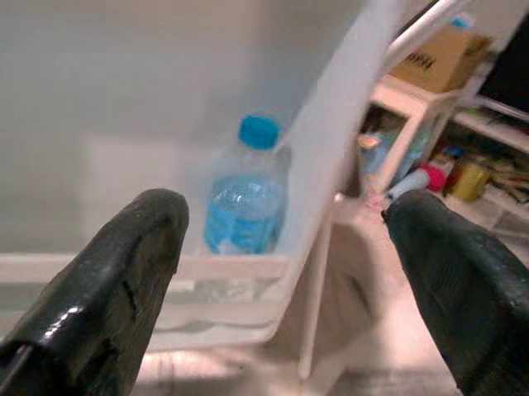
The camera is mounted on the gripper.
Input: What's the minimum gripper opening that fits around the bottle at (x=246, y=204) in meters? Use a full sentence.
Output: A grasp on the bottle at (x=246, y=204) requires a jaw opening of about 0.054 m.
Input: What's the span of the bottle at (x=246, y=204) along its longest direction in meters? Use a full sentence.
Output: Lengthwise, the bottle at (x=246, y=204) comes in at around 0.104 m.
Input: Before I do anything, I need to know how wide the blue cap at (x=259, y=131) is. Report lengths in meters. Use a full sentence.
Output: The blue cap at (x=259, y=131) is approximately 0.026 m in width.
